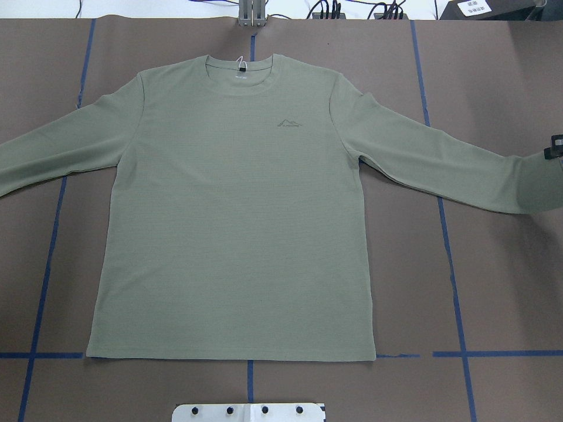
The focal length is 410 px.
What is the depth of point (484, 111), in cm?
94.5
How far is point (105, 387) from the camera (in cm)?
73.4
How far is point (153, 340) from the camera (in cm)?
76.0
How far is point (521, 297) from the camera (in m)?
0.80
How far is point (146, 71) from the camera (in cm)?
97.2
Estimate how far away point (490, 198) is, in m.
0.86
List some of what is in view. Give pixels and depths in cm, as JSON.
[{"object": "green long-sleeve shirt", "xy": [234, 227], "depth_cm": 84.5}, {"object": "aluminium frame post", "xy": [251, 13], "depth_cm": 99.1}]
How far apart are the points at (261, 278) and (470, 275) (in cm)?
41.4
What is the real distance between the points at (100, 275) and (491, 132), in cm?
90.2
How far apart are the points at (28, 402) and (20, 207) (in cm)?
38.2
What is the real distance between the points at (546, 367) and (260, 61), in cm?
87.0
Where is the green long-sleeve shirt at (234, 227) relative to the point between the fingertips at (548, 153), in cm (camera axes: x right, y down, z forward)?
-60.6, 14.4, 5.6
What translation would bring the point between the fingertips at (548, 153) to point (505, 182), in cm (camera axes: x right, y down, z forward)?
-2.7, 5.0, 9.3
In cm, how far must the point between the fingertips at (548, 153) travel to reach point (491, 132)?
16.2
